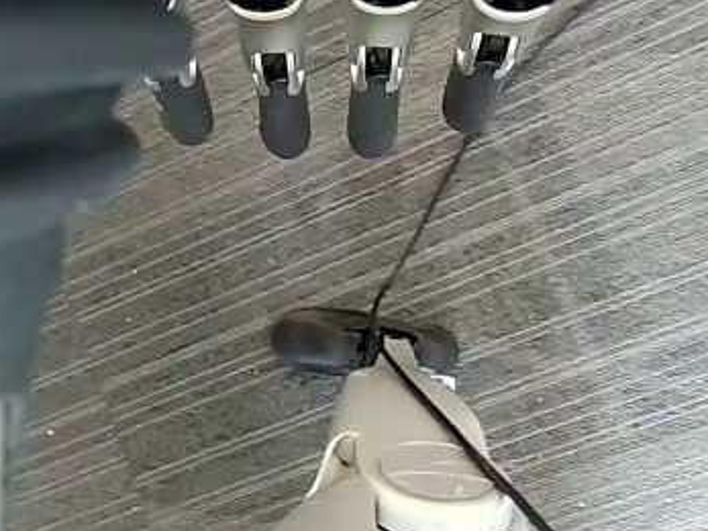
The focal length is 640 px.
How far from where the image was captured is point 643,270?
651 millimetres

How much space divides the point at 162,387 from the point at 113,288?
0.12 m

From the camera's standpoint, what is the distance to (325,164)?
676 mm

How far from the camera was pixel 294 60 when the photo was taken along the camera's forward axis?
168 mm

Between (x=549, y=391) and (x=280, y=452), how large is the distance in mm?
285

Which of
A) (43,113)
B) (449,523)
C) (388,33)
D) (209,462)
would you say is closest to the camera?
(43,113)

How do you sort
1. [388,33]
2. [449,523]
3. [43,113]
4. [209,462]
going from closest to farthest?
[43,113], [388,33], [449,523], [209,462]

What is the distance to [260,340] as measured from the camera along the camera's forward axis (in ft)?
2.27

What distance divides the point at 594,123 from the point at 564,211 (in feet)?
0.30

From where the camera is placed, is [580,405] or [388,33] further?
[580,405]

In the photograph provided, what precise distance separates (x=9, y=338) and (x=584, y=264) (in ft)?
2.12

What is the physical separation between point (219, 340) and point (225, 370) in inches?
1.32

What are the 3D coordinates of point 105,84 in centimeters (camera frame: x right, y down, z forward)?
(-2.7, -1.9, 6.6)

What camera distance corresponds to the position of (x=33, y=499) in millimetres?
728

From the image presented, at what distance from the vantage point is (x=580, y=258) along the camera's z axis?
2.152ft

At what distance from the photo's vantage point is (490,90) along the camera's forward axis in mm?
173

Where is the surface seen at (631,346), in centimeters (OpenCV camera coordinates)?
(27.1, 7.8, 65.6)

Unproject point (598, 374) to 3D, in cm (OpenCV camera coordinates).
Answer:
(24.0, 10.7, 66.0)

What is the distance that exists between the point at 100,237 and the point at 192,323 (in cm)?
14.2

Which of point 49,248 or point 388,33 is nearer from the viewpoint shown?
point 49,248

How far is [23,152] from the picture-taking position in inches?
2.37

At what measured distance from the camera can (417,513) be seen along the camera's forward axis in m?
0.35

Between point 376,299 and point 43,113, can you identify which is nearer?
point 43,113
